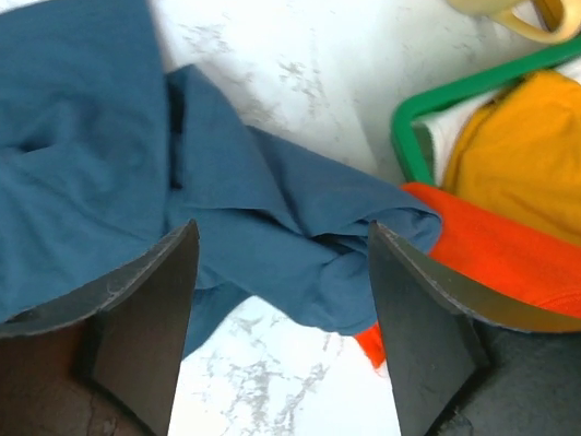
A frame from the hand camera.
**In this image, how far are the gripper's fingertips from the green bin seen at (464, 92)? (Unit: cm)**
20.3 centimetres

